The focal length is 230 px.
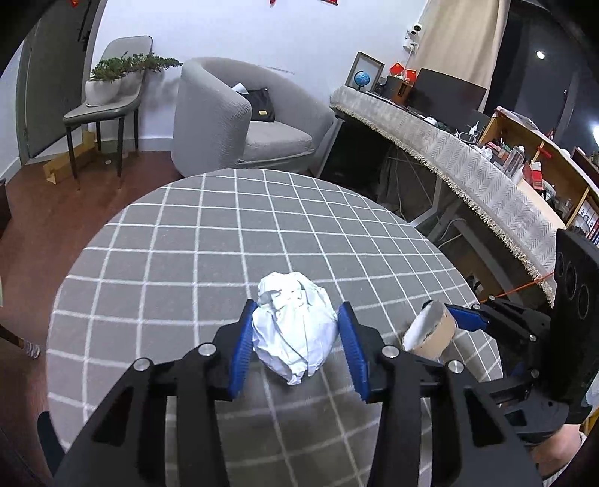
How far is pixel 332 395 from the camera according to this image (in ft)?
0.432

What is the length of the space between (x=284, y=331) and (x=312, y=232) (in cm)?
16.1

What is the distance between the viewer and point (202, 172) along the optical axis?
0.844m

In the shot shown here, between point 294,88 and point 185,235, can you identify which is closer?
point 185,235

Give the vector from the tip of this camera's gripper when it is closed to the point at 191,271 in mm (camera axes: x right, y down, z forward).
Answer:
(-84, -16, 36)

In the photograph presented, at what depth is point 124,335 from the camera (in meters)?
0.111

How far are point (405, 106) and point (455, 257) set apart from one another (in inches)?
44.69

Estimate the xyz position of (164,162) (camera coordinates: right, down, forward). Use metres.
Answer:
(-0.812, -0.524, 1.169)

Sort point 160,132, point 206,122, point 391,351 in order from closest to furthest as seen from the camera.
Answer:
point 391,351, point 206,122, point 160,132

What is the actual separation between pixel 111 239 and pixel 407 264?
326 millimetres

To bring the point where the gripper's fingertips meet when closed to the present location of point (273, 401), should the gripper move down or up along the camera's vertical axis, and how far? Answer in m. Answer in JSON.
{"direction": "down", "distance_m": 0.059}

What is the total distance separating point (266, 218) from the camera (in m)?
0.243

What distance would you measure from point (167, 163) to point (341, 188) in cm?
125.9

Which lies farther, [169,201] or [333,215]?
[333,215]

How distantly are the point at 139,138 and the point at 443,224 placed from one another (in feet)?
6.287

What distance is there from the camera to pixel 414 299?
226 mm

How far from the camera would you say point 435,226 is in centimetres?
109.2

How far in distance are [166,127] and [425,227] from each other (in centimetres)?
168.9

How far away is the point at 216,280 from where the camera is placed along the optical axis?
0.169 m

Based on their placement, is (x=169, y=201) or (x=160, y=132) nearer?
(x=169, y=201)

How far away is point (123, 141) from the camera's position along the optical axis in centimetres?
107.1

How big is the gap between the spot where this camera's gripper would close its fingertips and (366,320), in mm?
87

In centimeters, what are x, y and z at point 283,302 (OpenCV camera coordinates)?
(-0.7, 2.5, 10.7)

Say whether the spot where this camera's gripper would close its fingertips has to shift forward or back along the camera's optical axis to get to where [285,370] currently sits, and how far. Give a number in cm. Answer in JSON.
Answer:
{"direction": "back", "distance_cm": 2.8}

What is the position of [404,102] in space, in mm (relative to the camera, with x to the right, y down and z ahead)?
(778, -1060, 1291)

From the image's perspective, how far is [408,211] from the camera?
4.475 feet

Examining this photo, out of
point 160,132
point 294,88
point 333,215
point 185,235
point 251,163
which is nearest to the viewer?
point 185,235
